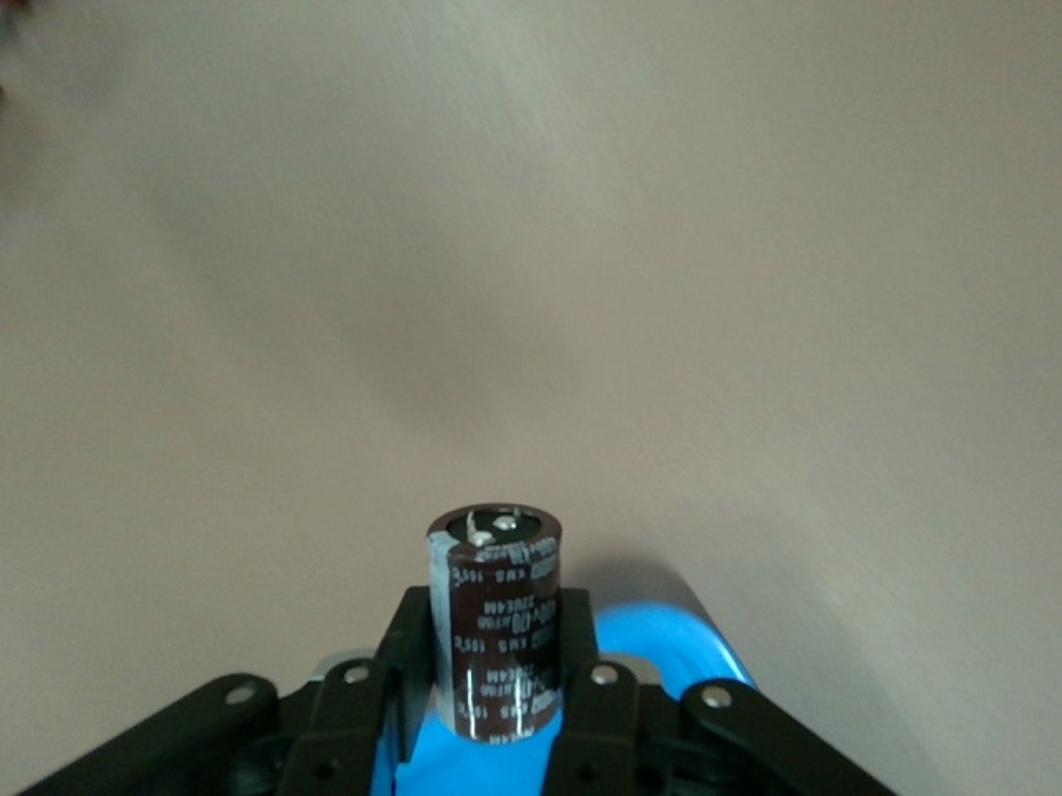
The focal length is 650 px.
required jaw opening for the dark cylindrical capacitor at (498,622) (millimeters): 27
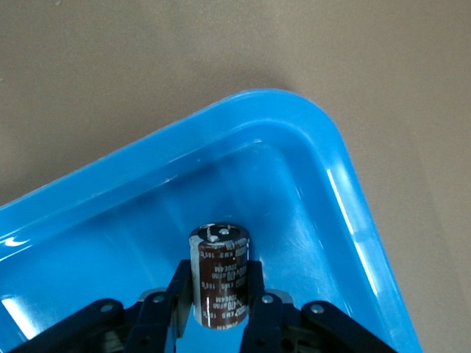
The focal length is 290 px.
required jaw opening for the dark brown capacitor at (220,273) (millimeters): 27
